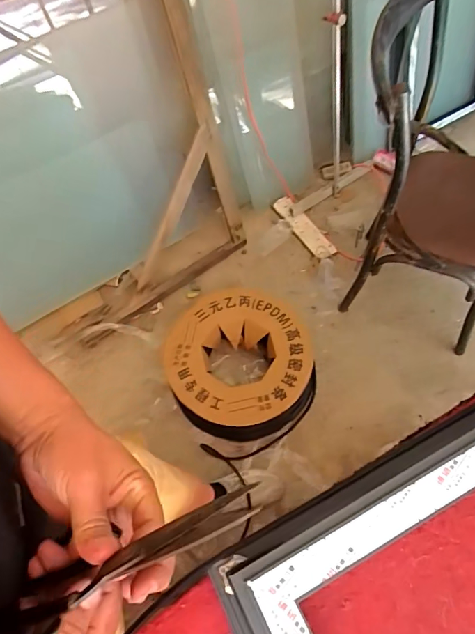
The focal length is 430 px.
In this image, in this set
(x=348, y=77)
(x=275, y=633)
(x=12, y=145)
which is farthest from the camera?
(x=348, y=77)

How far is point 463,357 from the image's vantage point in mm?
1456

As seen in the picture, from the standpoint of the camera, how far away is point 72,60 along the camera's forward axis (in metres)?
1.156

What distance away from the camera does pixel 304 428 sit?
1.366 metres

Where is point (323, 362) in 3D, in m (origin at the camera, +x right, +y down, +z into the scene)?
(0.293, 0.155, 1.473)

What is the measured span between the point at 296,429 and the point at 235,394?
239 millimetres

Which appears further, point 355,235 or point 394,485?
point 355,235

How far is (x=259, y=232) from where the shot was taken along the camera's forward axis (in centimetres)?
168.7

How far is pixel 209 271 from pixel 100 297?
1.358 ft

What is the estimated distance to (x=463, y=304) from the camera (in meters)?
1.530

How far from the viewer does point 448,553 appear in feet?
1.531

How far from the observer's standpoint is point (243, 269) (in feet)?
5.404

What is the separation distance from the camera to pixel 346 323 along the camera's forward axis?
5.029 feet

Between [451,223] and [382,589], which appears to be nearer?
[382,589]

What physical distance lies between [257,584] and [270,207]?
5.000 ft

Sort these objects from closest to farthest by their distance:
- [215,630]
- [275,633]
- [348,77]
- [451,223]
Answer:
[275,633], [215,630], [451,223], [348,77]

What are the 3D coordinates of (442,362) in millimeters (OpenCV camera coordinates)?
(683, 152, 1443)

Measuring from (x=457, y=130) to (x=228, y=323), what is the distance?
1.525 m

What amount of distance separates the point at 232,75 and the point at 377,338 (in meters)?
0.979

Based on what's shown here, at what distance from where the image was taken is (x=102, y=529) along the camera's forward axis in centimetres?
30.6

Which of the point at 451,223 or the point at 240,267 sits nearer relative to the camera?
the point at 451,223

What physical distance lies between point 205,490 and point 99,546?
83.8 cm

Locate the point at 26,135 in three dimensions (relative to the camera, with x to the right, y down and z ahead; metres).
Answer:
(-0.746, -0.640, 1.527)
